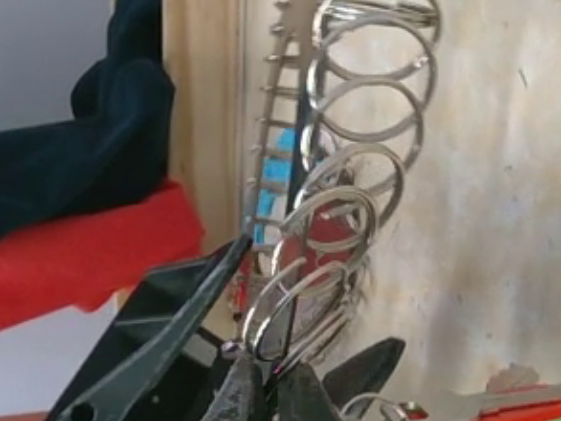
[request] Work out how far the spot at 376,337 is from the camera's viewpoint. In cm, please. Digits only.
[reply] 34.5
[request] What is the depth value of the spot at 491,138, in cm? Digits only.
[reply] 26.4
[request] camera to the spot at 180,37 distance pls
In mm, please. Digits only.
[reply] 497
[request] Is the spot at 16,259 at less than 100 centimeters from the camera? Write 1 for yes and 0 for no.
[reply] 1
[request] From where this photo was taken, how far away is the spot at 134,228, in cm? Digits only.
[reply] 46.9
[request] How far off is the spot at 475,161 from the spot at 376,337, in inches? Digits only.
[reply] 4.3
